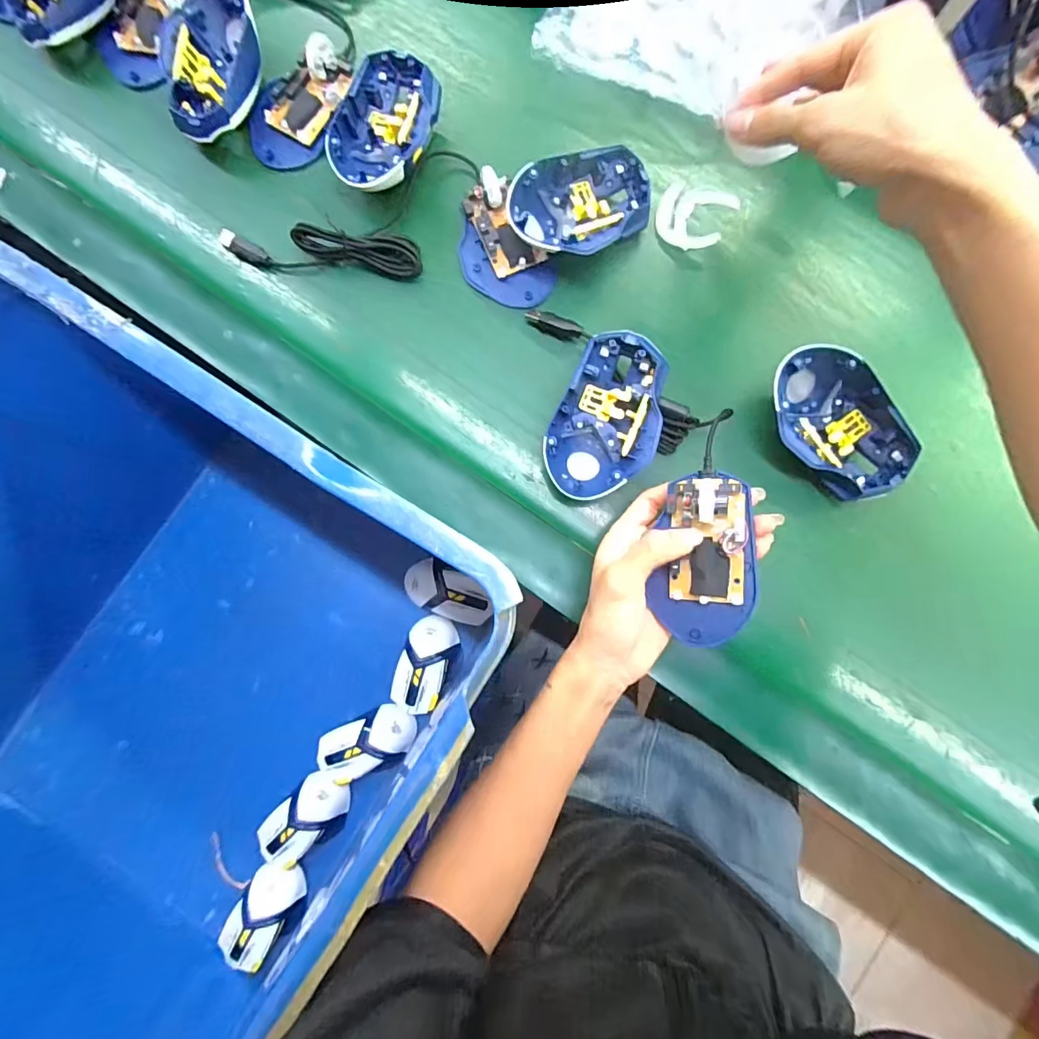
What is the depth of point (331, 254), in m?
0.373
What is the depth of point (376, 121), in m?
0.367
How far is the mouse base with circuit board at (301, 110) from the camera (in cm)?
39.5
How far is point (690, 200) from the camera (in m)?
0.387
